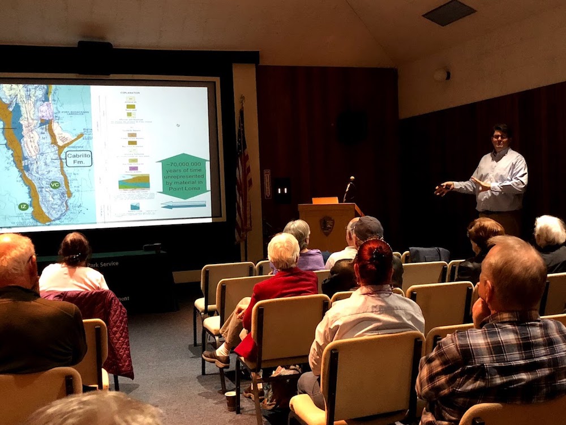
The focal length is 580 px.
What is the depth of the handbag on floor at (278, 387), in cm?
350.6
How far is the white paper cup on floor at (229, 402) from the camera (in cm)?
358.2
